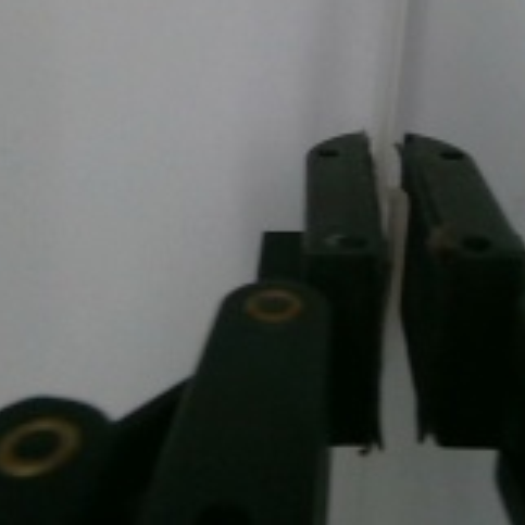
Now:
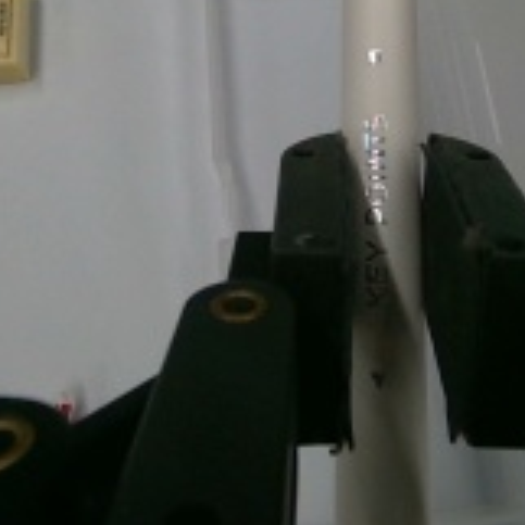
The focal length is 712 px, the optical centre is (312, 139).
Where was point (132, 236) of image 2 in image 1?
[188, 265]
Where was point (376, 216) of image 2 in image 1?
moved
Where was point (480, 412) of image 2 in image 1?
on the gripper
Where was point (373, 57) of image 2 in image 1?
moved
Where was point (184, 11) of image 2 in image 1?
out of view
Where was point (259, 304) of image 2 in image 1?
on the gripper
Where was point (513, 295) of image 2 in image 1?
on the gripper
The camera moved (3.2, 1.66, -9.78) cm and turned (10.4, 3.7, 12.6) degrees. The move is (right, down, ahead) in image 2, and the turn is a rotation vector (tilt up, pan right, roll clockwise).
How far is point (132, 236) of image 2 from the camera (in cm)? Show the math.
In image 1: (188, 265)
Lens distortion: small
Corrected for the turn = (188, 265) rotated by (-10.4, -3.7, -12.6) degrees = (180, 437)
Disparity in y = 437 - 236 = 201 px
Pixels from centre = 437 - 139 = 298 px
Depth = (focal length * move down - pixels from centre * move ahead) / disparity = (712 * 1.66 - 298 * (-9.78)) / 201 = (1181.92 - (-2914.44)) / 201 = 4096.36 / 201 = 20.4 cm
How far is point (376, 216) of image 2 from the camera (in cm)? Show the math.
In image 1: it moved, so can't triangulate
Estimated depth: about 8.8 cm
